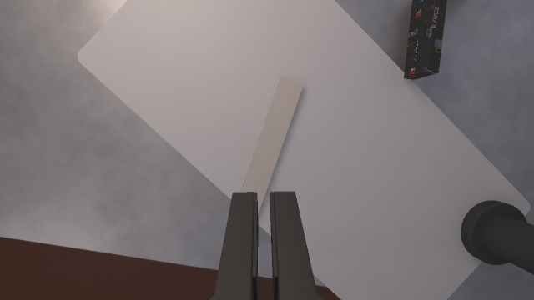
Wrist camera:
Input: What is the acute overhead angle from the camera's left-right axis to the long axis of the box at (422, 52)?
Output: 85°.
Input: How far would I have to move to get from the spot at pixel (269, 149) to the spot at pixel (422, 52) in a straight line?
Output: 228 mm.
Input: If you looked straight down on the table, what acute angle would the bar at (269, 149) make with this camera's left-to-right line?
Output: 71°.
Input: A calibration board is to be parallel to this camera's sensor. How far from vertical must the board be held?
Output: 84°.
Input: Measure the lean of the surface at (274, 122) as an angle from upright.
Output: 90°.
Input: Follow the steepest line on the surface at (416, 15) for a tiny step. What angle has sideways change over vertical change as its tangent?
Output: 0°.
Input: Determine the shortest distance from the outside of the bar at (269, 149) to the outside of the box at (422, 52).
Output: 142 mm.
